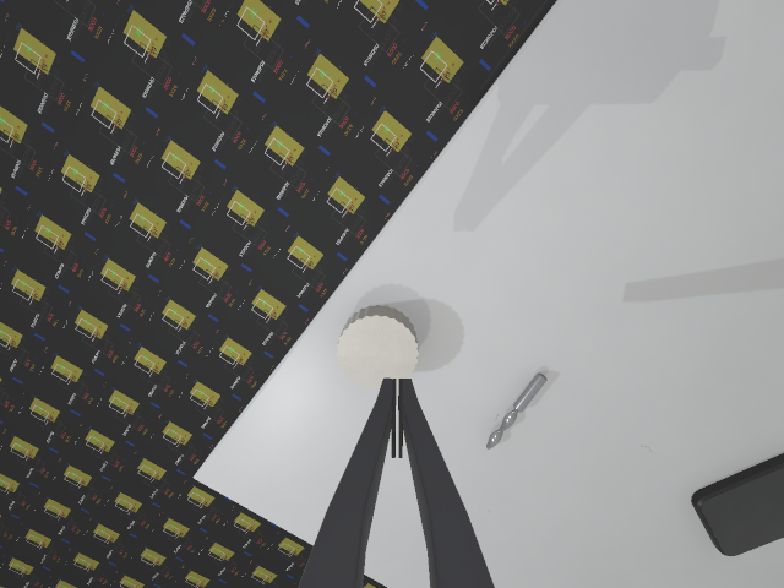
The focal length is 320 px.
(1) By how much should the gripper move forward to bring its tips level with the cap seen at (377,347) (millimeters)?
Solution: 62 millimeters
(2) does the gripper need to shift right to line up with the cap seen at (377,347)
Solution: nope
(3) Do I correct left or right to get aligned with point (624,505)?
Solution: right
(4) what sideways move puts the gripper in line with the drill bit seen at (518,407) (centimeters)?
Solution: right: 8.6 centimeters
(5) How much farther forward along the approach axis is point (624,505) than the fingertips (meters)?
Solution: 0.085 meters
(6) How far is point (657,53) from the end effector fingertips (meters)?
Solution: 0.222 meters
